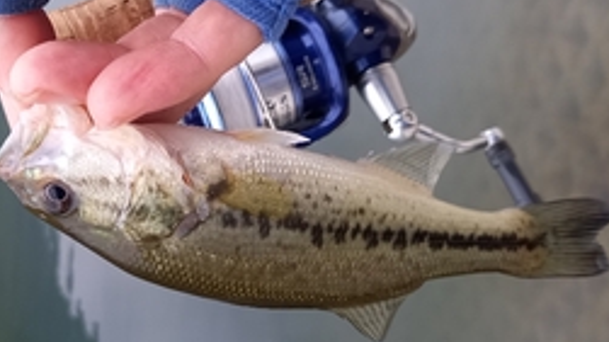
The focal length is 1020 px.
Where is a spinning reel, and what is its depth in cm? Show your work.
Position in the image: (328, 76)
Opposite edges: (246, 59), (513, 151)
Apparent size = sqrt((513 - 246)**2 + (151 - 59)**2) = 282 px
Actual size ~ 9.9 cm
Depth = focal length * actual size / apparent size = 1020 * 9.9 / 282 = 35.8 cm
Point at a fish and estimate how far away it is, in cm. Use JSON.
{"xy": [277, 217], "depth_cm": 28.3}
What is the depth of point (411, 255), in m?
0.31
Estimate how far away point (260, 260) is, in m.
0.28
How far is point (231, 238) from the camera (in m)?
0.28
